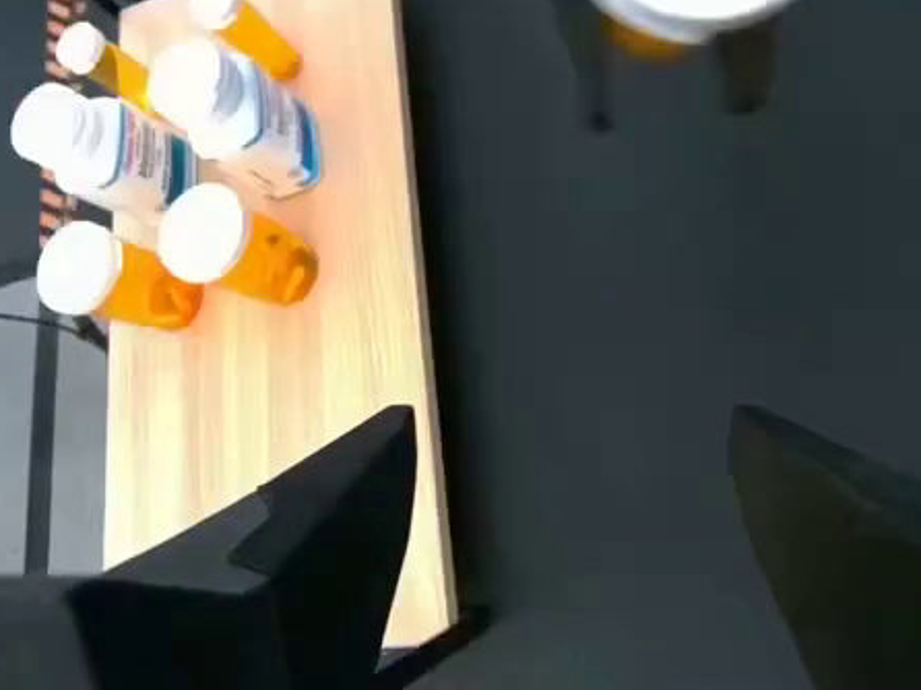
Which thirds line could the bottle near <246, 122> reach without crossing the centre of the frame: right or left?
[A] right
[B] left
B
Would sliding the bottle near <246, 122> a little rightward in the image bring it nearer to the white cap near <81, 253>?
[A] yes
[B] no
B
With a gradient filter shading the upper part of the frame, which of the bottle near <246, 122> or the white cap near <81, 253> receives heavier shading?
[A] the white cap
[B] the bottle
B
